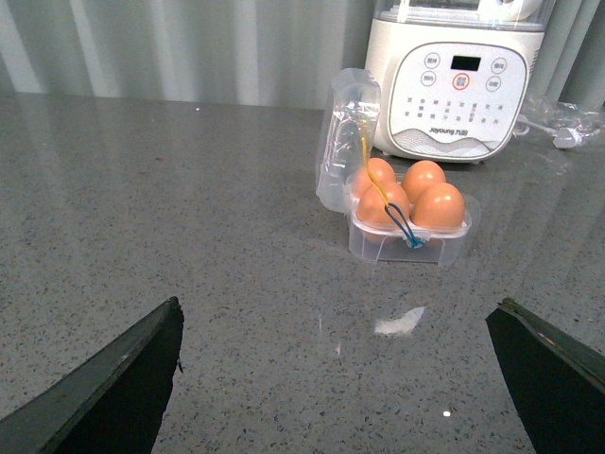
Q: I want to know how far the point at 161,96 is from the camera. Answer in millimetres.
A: Estimated at 741 millimetres.
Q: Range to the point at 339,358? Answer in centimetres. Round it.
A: Roughly 23 centimetres from the viewpoint.
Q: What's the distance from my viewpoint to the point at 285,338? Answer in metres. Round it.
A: Roughly 0.24 metres from the viewpoint.
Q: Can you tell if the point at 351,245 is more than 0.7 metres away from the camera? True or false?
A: False.
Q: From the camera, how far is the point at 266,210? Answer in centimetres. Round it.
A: I'd say 39 centimetres.
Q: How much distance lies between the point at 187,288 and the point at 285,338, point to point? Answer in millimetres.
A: Straight line: 87 millimetres.
